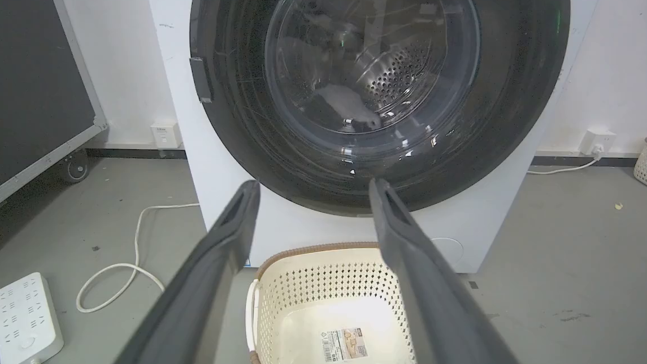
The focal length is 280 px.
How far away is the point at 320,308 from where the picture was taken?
0.603 metres

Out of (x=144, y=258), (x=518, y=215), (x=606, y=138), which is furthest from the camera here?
(x=606, y=138)

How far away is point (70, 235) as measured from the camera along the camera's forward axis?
2.546ft

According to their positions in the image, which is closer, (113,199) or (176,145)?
(113,199)

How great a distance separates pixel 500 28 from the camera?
13.55 inches

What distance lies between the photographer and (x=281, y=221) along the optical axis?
0.567m

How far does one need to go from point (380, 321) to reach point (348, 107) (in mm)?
439

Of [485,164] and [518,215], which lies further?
[518,215]

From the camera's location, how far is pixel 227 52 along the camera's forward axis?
0.370 meters

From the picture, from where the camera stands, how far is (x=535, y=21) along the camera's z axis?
0.324 m

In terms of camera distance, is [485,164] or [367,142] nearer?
[485,164]

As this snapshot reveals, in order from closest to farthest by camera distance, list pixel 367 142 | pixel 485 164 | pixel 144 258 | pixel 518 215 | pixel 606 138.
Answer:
pixel 485 164 < pixel 367 142 < pixel 144 258 < pixel 518 215 < pixel 606 138

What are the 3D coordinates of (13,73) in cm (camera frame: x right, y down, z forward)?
(-85.4, -29.7, 68.0)

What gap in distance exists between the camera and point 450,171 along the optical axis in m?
0.449

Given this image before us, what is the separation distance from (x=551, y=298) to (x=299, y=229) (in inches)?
23.53

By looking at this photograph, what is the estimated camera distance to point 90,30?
855mm

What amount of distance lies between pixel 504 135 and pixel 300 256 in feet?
1.326

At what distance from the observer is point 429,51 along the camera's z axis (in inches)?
16.35

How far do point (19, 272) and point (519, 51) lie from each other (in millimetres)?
1164

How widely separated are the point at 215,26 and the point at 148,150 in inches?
38.64

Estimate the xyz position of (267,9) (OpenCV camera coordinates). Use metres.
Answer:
(-0.076, -0.233, 0.358)

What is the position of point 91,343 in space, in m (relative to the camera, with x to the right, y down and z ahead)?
(-0.469, 0.327, 0.536)

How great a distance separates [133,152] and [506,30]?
1.310 meters
